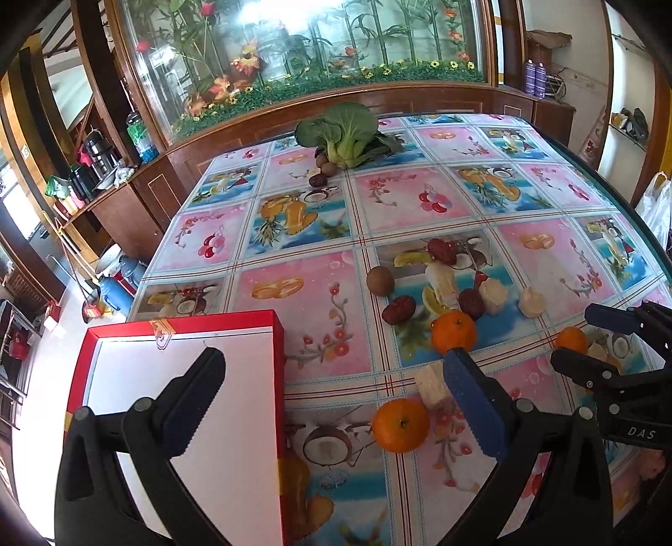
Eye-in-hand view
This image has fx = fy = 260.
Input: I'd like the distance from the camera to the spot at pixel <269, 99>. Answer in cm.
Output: 95 cm
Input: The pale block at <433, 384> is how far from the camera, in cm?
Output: 14 cm
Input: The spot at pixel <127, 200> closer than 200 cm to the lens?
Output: yes
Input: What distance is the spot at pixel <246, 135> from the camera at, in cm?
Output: 101 cm
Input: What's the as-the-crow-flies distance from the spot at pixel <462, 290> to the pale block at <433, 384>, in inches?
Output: 4 in
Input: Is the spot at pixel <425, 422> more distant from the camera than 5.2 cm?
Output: yes
